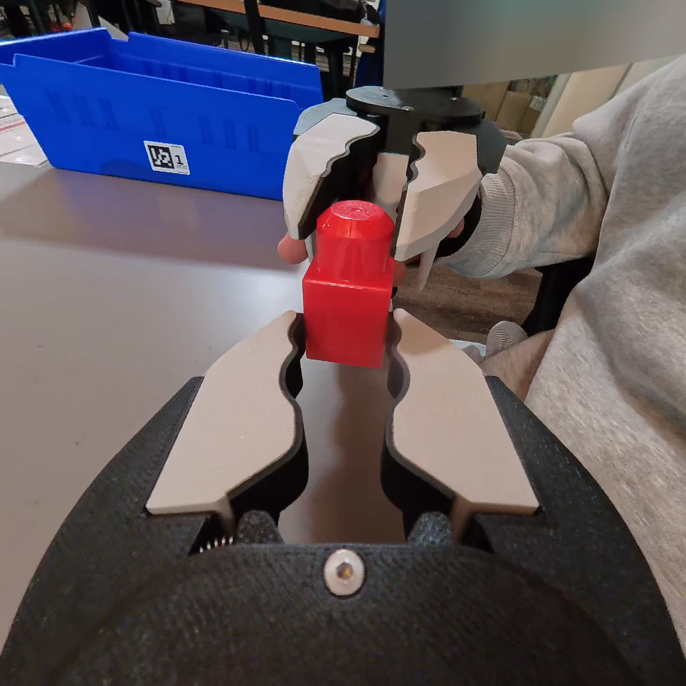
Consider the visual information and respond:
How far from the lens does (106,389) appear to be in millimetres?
206

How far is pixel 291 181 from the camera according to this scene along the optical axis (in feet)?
0.404

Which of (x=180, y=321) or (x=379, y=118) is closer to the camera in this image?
(x=379, y=118)

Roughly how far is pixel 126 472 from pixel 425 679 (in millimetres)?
62

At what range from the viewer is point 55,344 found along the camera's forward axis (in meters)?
0.224

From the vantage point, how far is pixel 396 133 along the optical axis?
0.567 feet

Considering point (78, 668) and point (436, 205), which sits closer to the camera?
point (78, 668)

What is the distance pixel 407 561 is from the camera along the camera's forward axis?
51mm

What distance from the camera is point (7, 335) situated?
224 millimetres

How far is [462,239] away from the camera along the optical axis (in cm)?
26.9

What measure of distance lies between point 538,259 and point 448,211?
0.900 feet

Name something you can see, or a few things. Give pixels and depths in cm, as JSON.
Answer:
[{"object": "red toy block", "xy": [346, 310], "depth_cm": 12.3}, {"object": "grey sweatshirt", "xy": [671, 328], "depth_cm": 16.6}]

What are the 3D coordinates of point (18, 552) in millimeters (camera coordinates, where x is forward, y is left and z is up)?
(149, 136, -88)

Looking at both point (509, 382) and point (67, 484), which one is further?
point (509, 382)

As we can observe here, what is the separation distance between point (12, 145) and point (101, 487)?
0.543m

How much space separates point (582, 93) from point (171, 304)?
3.731m

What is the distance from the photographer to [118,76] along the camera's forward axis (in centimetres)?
30.5

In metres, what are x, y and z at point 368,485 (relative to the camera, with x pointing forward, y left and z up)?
(0.185, -0.014, -0.076)
